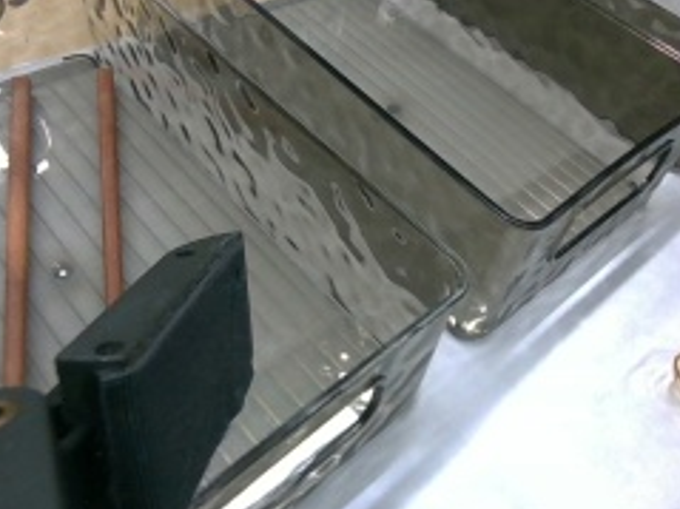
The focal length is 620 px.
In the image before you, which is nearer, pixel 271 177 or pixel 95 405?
pixel 95 405

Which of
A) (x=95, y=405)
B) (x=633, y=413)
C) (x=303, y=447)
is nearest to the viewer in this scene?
(x=95, y=405)

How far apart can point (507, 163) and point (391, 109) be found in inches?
2.81

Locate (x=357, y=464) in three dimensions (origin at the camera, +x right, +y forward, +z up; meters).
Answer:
(0.007, 0.220, -0.073)

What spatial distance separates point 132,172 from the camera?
0.965 ft

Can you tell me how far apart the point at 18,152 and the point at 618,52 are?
11.28 inches

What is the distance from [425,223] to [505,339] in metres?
0.07

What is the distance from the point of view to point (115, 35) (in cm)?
30.7

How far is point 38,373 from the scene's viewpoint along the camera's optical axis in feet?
0.76

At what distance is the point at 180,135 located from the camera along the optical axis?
0.30 m

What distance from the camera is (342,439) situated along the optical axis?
0.19 metres

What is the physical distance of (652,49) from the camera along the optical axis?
274 mm

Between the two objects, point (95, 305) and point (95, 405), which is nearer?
point (95, 405)

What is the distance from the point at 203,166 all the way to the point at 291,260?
0.222ft

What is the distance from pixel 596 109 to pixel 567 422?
174mm

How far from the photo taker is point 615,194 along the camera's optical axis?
0.26 meters

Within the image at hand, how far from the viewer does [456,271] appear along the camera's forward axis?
7.08 inches

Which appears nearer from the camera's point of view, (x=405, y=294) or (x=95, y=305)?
(x=405, y=294)

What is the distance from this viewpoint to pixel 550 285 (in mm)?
276

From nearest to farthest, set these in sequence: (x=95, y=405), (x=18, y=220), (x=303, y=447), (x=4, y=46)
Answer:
(x=95, y=405) < (x=303, y=447) < (x=18, y=220) < (x=4, y=46)

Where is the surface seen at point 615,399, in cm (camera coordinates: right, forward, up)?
(11.3, 24.2, -5.9)

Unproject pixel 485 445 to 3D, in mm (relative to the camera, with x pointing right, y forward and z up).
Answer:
(54, 227, -71)

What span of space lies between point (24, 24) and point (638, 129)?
312 mm
